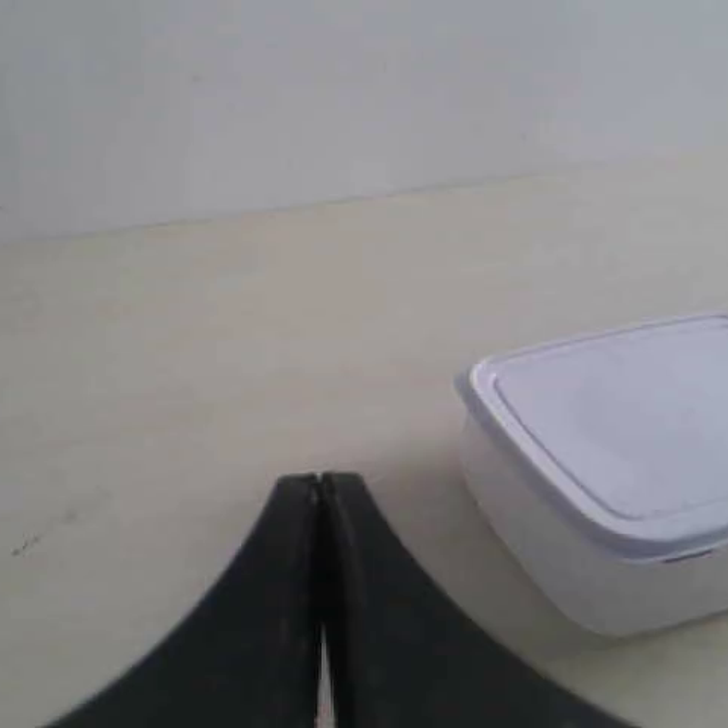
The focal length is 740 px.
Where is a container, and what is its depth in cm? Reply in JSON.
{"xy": [640, 457], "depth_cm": 32.0}
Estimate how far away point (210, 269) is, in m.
0.611
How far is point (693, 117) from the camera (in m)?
0.799
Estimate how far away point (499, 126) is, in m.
0.736
